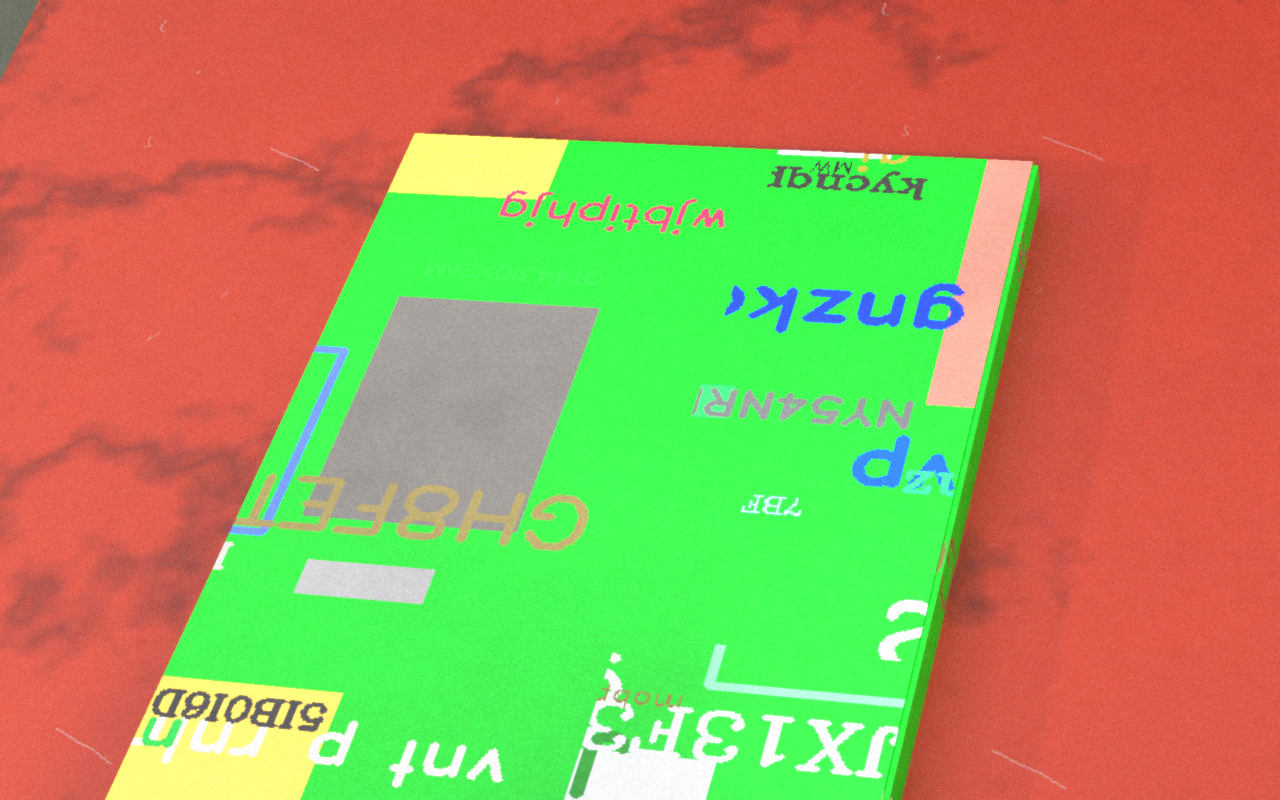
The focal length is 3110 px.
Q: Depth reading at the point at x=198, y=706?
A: Maybe 53.4 centimetres.
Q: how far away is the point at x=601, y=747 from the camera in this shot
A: It's about 51.5 centimetres away.
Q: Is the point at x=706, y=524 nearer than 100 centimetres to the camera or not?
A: Yes.
